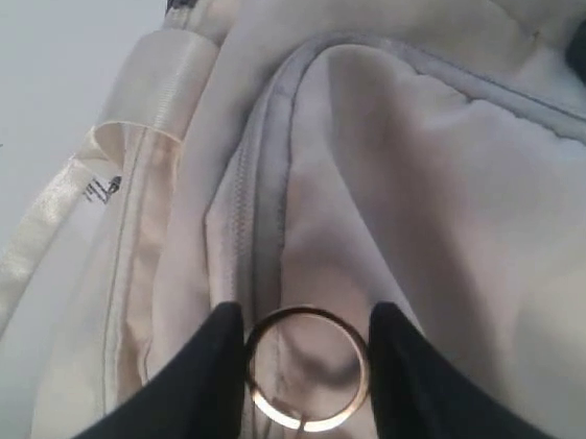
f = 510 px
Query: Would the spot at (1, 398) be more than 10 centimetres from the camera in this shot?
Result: yep
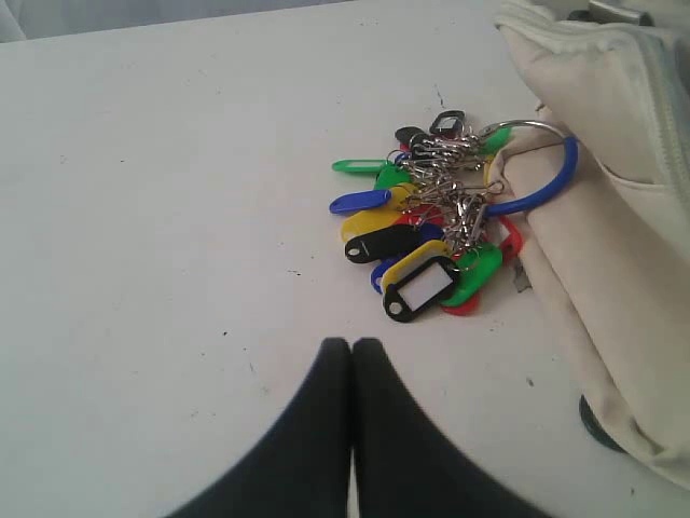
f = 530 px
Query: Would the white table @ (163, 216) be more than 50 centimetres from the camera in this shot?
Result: nope
